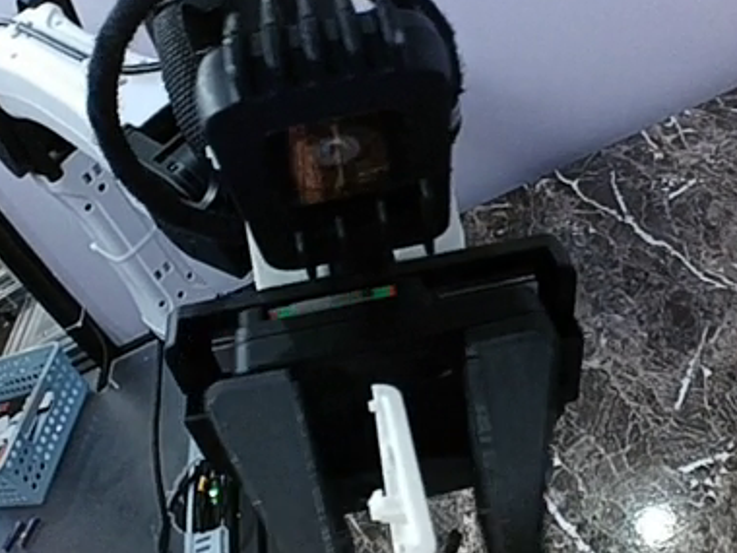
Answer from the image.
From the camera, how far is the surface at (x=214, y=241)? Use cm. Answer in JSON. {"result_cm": 25.7}
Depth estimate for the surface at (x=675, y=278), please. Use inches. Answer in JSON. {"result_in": 22.0}
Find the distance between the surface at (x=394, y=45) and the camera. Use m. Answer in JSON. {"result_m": 0.092}
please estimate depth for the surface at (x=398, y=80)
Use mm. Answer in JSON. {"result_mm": 95}
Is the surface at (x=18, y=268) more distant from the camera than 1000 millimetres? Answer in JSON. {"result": false}
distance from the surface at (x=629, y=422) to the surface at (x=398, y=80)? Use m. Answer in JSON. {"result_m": 0.455}
